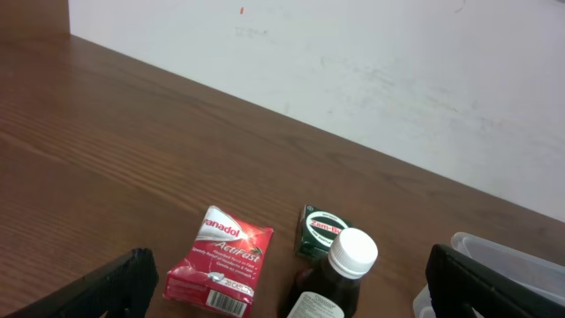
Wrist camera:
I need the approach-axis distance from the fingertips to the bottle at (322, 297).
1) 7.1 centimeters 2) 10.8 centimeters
1

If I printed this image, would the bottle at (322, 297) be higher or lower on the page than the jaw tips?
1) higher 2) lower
2

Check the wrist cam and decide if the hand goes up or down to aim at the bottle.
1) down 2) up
1

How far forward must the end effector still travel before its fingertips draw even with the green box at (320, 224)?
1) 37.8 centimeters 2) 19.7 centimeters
2

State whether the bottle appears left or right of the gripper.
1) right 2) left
1

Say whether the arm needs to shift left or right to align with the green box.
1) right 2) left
1

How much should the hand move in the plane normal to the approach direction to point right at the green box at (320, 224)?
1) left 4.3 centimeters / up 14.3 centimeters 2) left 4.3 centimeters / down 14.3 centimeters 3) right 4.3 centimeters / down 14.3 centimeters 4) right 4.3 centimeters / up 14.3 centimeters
3

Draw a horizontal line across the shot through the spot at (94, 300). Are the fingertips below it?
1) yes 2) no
2

